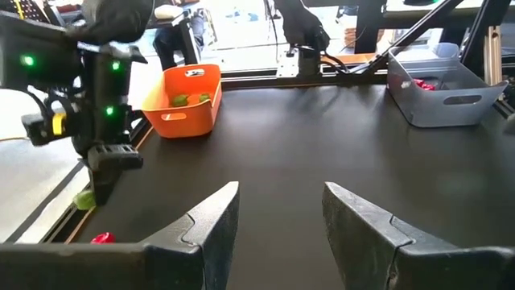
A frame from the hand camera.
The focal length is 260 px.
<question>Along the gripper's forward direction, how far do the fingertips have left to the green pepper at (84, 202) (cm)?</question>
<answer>~23.9 cm.</answer>
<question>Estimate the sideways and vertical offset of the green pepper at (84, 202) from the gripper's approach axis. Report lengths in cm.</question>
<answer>Left: 27.4 cm, then down: 15.4 cm.</answer>
